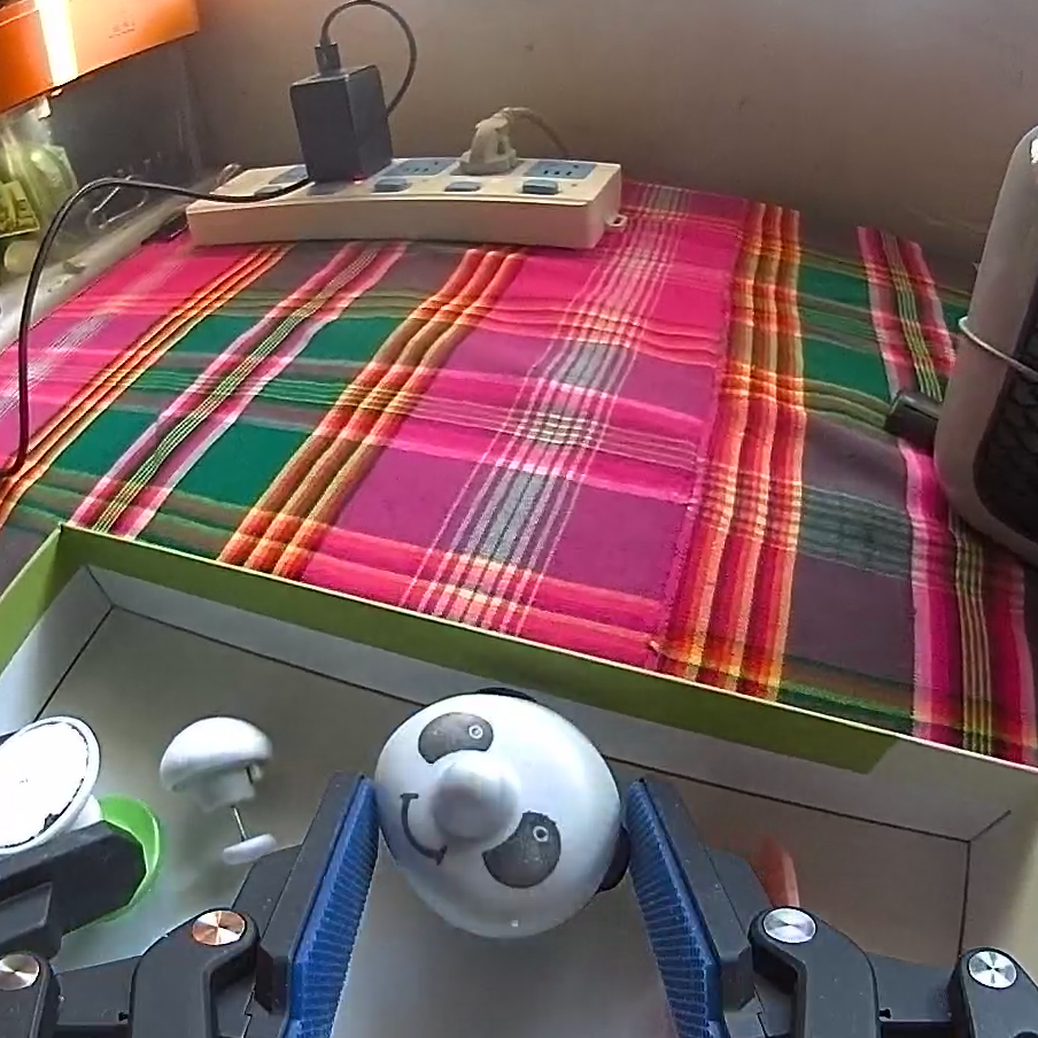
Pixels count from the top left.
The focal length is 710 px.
1. If the only one of the panda ball at (496, 799) and the power strip at (554, 203) left unmoved is the one nearest the lens, is the panda ball at (496, 799) left unmoved?
yes
2. In a camera coordinate system whose z axis points into the scene, would the power strip at (554, 203) sit at a lower z than the panda ball at (496, 799)?
no
